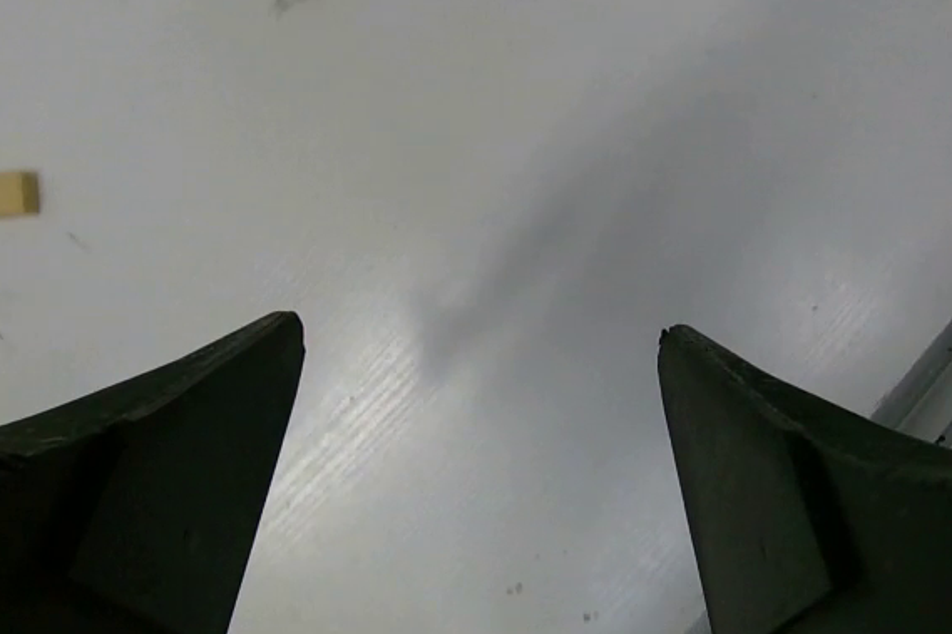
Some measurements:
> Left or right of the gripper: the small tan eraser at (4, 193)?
left
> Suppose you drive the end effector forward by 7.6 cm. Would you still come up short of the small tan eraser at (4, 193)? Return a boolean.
True
